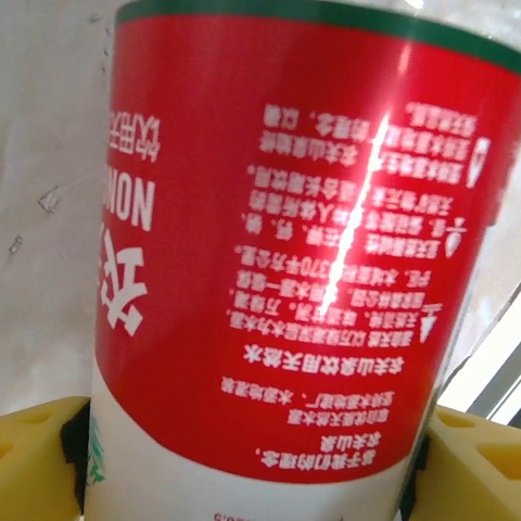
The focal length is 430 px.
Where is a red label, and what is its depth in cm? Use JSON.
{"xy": [307, 176], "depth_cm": 4.9}
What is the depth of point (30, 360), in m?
0.119
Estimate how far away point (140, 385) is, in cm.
6.2
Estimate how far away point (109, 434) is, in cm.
6.9
